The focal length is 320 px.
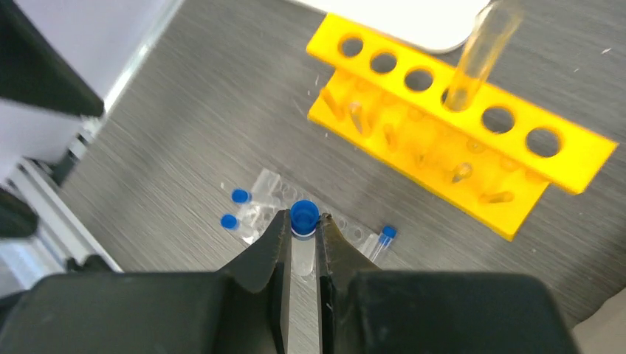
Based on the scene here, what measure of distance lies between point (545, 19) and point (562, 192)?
0.168 m

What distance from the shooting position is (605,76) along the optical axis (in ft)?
0.932

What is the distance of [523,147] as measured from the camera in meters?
0.215

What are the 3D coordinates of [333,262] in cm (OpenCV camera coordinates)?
(0.7, 2.2, 8.6)

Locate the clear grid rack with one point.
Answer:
(269, 193)

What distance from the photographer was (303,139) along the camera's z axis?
361 mm

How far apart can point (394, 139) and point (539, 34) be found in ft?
0.563

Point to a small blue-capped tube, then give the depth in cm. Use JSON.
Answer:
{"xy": [303, 212], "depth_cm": 13.6}

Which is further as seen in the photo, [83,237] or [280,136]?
[83,237]

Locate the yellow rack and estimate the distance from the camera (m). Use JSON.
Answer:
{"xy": [517, 147], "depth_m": 0.216}

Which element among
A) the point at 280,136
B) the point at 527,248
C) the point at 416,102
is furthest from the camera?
the point at 280,136

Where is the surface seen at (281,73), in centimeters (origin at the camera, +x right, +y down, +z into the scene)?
(-3.3, -12.9, 38.1)

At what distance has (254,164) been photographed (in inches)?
14.75

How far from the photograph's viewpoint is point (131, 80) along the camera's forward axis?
0.452 meters

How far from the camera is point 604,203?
0.271 m

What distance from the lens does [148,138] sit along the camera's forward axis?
0.427 m

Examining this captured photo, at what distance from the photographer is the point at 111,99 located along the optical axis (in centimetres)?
46.4

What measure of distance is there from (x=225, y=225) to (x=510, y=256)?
256 millimetres

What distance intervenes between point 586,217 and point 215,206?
0.368 m

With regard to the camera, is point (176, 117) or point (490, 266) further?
point (176, 117)
